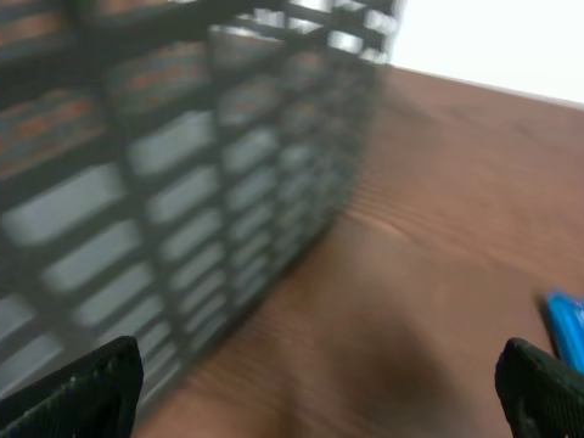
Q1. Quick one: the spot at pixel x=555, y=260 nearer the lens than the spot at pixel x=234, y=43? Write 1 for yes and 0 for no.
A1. 0

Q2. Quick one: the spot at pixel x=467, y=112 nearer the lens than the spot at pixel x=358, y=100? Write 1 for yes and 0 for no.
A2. 0

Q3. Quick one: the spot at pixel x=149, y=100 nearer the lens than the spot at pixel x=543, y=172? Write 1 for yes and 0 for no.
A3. 1

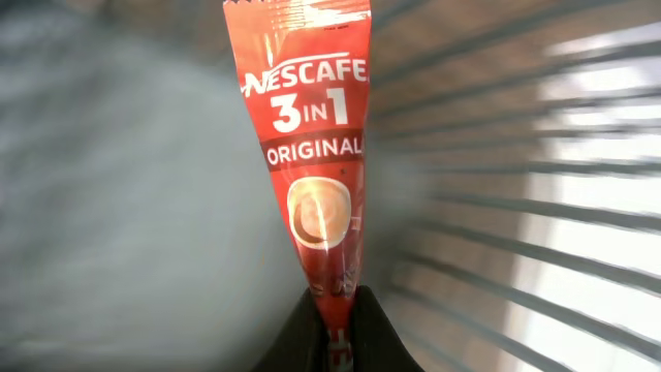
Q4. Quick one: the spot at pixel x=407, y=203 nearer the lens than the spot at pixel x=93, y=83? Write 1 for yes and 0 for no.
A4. 0

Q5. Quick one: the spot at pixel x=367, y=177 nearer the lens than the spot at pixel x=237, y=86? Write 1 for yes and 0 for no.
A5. 0

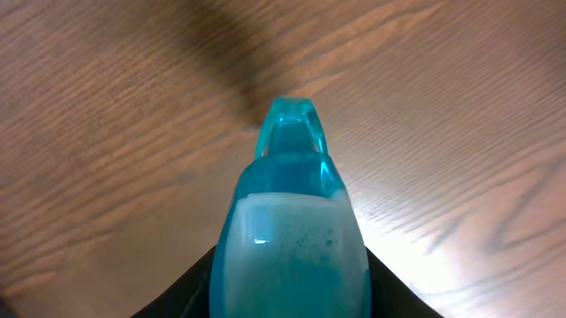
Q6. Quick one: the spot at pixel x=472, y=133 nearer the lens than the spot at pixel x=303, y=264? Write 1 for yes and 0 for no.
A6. 0

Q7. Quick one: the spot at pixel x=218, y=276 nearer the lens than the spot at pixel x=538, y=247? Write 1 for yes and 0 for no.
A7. 1

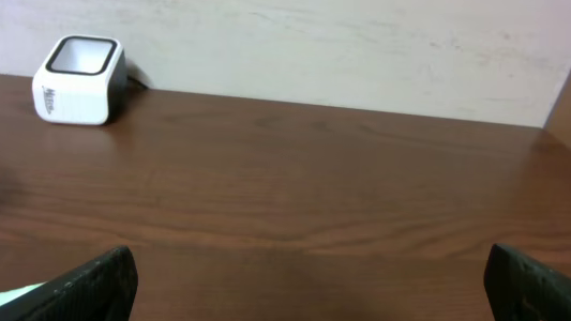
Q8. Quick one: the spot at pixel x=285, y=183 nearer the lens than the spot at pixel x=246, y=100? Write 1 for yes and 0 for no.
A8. 1

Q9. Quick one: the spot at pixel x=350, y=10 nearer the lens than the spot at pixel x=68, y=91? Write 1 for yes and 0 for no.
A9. 0

